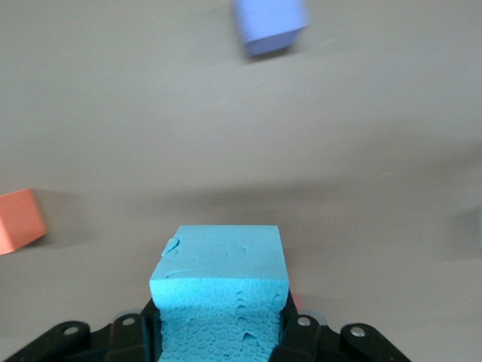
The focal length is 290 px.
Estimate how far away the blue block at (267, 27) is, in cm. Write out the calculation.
Actual size ≈ 6.4 cm
Endpoints: (239, 27), (303, 27)
Size in the image = 303 - 239 = 64 px
Distance from the camera = focal length · actual size / size in the image = 290 · 6.4 / 64 = 29.0 cm
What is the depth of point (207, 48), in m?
0.345
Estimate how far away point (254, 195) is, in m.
0.378
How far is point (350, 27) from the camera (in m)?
0.344
